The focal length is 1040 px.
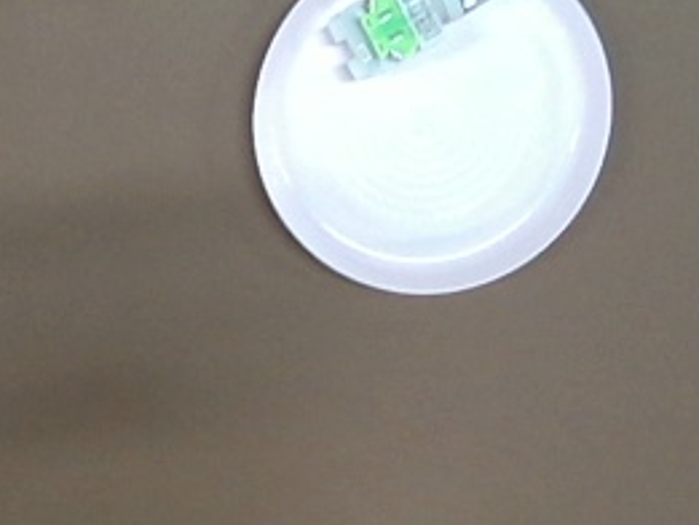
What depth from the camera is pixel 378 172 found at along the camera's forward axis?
57.3 centimetres

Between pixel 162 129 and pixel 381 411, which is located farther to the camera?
pixel 381 411

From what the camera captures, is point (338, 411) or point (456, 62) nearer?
point (456, 62)

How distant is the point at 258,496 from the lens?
0.608 meters

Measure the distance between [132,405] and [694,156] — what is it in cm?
33.8

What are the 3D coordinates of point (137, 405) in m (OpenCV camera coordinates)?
(-0.123, 0.083, 0.590)

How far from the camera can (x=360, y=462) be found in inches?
23.98

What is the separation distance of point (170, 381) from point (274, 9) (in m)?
0.214

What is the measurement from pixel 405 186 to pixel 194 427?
0.183 m

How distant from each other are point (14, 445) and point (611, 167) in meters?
0.371

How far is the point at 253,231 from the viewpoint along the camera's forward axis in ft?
1.883

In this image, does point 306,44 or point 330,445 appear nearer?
point 306,44

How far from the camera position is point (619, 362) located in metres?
0.609

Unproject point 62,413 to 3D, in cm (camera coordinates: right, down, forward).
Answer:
(-16.7, 8.8, 58.6)

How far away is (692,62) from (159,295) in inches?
12.16

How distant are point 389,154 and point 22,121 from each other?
0.654 ft

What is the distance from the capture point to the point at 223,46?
0.552m

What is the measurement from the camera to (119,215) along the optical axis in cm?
56.5

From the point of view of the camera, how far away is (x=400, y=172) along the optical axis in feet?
1.883

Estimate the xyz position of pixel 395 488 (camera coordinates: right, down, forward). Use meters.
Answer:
(0.026, 0.134, 0.615)

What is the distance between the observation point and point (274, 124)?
554 millimetres
